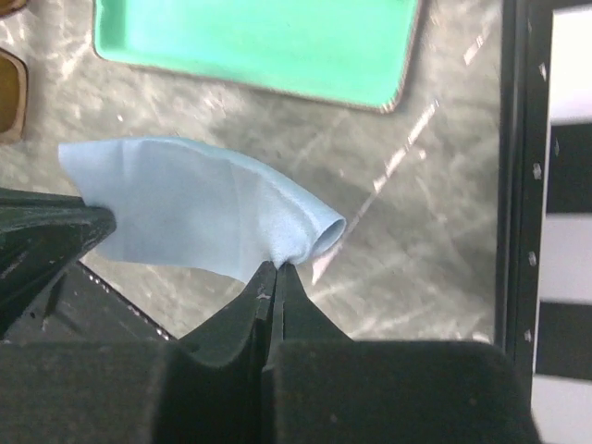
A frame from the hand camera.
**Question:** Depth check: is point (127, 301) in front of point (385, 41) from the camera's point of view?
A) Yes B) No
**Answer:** B) No

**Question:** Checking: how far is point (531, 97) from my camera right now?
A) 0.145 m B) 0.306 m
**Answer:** A) 0.145 m

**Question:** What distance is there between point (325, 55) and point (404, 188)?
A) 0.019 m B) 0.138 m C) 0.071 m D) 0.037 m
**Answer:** C) 0.071 m

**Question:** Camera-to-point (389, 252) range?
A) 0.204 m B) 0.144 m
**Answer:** A) 0.204 m

